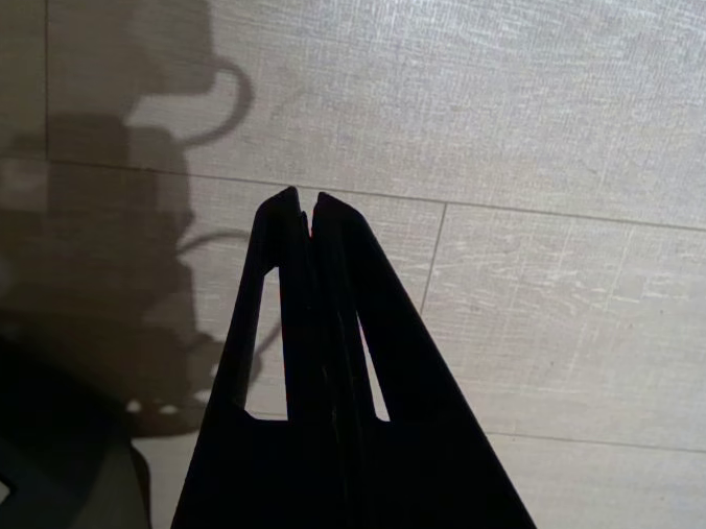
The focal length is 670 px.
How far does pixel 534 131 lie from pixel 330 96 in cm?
14.4

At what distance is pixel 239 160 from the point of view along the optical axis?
0.470 metres

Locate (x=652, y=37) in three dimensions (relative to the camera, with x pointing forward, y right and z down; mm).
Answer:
(471, 195, -151)

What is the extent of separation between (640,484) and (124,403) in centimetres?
45.4

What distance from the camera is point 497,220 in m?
0.513

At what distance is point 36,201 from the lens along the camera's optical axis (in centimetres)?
46.4

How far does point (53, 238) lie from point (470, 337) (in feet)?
1.081

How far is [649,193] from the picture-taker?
20.45 inches

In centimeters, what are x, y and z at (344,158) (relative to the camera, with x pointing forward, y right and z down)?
(47.8, -0.7, -7.6)

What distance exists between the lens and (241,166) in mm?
472

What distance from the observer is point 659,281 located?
1.814 ft

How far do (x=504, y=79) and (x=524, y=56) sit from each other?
1.9cm

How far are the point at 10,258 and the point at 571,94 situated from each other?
0.418 meters

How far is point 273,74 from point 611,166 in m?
0.249

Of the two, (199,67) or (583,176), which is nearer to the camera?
(199,67)

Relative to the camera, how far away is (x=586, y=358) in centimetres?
57.5

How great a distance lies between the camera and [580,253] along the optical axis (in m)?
0.533

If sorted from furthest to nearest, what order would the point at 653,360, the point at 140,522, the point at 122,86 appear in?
the point at 653,360, the point at 140,522, the point at 122,86

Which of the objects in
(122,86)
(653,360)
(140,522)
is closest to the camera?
(122,86)

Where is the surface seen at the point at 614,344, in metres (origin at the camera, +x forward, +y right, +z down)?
(0.573, 0.204, 0.063)

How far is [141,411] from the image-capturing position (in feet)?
1.804

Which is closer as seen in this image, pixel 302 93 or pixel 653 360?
pixel 302 93

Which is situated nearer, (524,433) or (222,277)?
(222,277)
